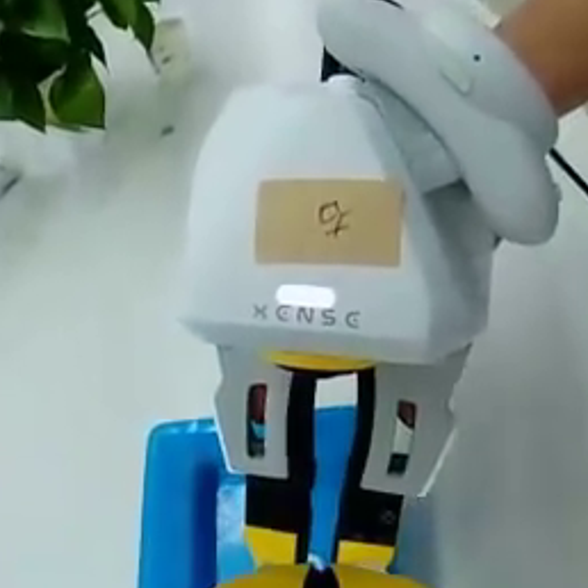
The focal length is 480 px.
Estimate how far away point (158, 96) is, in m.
0.568
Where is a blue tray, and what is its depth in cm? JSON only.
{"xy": [194, 534], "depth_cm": 25.3}
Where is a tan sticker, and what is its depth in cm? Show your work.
Position in the image: (315, 222)
Opposite edges: (256, 223), (402, 223)
Apparent size = 402 - 256 = 146 px
True size ≈ 2.5 cm
Distance = focal length · true size / apparent size = 480 · 2.5 / 146 = 8.2 cm
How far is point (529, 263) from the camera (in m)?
0.333
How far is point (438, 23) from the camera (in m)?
0.067
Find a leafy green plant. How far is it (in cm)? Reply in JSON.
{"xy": [5, 49], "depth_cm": 31.6}
